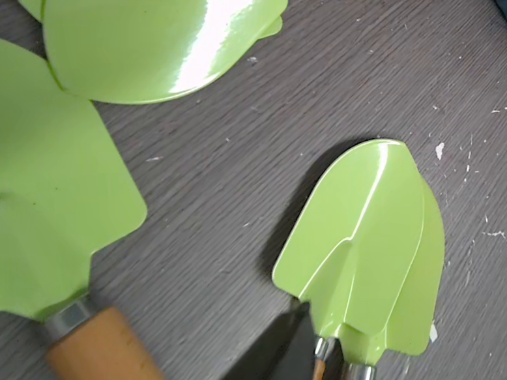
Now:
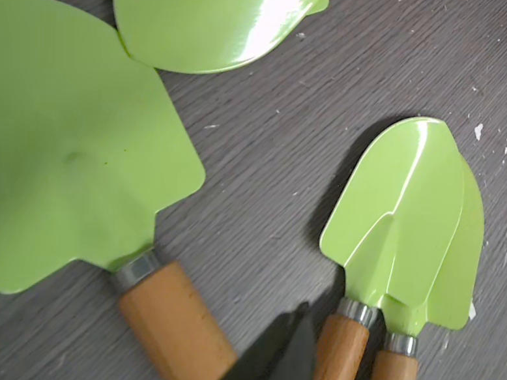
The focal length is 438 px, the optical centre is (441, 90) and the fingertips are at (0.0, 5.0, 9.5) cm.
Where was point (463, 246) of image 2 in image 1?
[423, 269]
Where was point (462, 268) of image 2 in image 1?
[422, 291]
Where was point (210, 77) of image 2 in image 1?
[152, 107]
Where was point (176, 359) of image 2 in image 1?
out of view
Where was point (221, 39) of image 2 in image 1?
[163, 67]
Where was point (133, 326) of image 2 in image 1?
[63, 379]
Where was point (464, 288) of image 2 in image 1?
[424, 311]
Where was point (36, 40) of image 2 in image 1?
out of view
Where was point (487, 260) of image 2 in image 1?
[449, 280]
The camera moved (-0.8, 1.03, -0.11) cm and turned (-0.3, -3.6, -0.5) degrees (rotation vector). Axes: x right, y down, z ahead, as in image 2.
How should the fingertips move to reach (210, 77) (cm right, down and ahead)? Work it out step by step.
Match in image 1: (152, 107)
Lens distortion: small, but non-square pixels can throw off triangulation
Depth ≈ 20.1 cm
Right of the camera = (x - centre x) * depth / focal length = (210 - 441) * 20.1 / 438 = -10.6 cm
Down from the camera = (y - centre y) * depth / focal length = (77 - 90) * 20.1 / 438 = -0.6 cm
From the fingertips = (right, down, depth) - fingertips = (-10.6, -0.6, 20.1) - (0.0, 5.0, 9.5) = (-10.6, -5.6, 10.6) cm
Between the fingers? no
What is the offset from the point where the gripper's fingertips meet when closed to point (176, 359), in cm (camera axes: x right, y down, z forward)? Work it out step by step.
Match in image 1: out of view, so can't triangulate
Depth ≈ 15.8 cm
Right of the camera ≈ -9.6 cm
Down from the camera ≈ 9.1 cm
From the fingertips = (right, down, depth) - fingertips = (-9.6, 9.1, 15.8) - (0.0, 5.0, 9.5) = (-9.6, 4.1, 6.3) cm
Between the fingers? no
